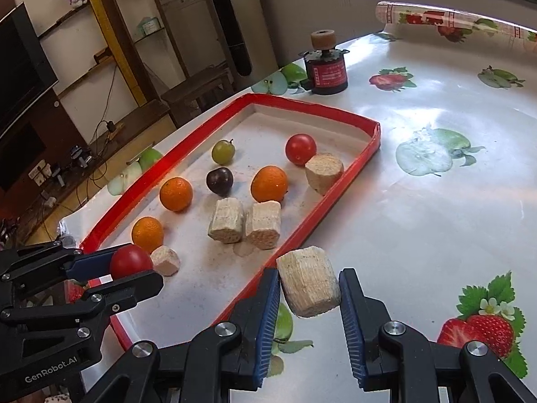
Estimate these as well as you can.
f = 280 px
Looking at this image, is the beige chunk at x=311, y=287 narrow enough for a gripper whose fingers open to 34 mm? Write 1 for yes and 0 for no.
1

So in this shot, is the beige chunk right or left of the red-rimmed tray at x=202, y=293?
right

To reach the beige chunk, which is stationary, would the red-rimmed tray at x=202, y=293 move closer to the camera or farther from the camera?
closer

